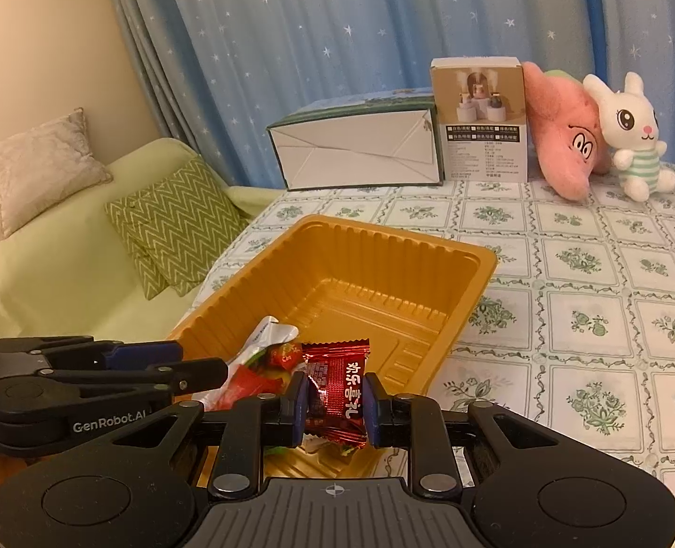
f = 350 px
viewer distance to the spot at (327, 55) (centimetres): 80.6
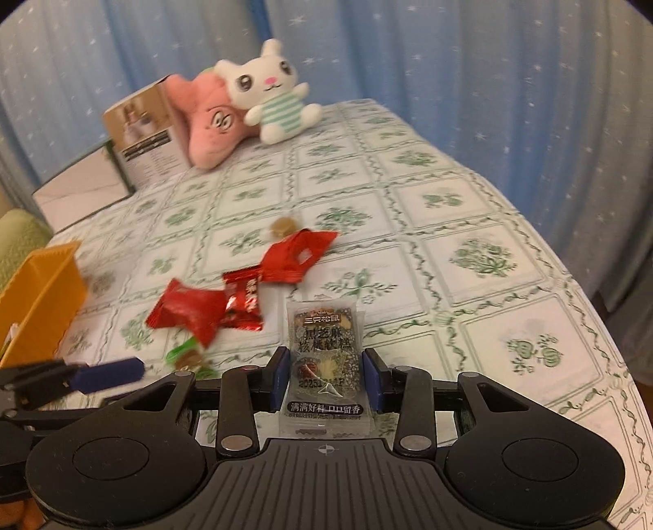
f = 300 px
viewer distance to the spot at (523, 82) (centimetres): 50.1
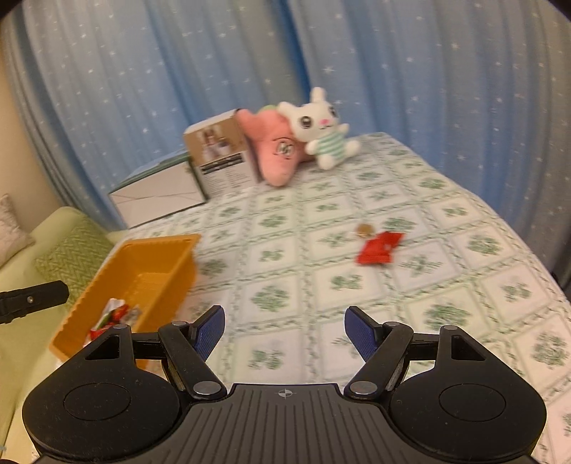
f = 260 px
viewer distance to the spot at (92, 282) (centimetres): 39.5
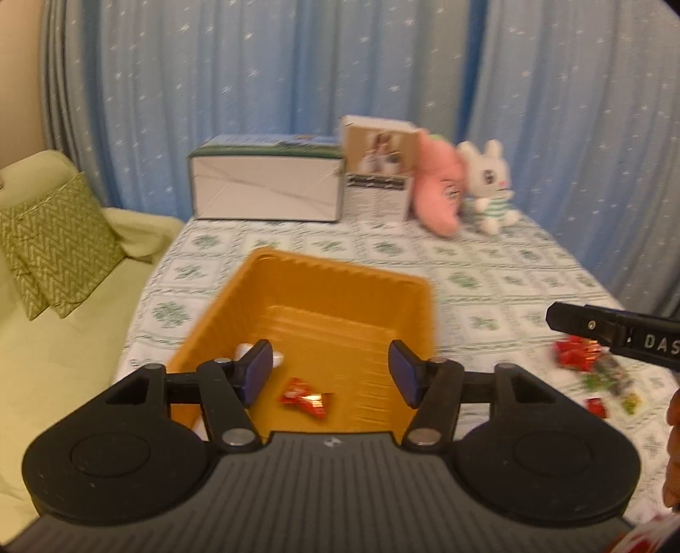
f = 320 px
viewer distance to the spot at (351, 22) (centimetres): 63.1
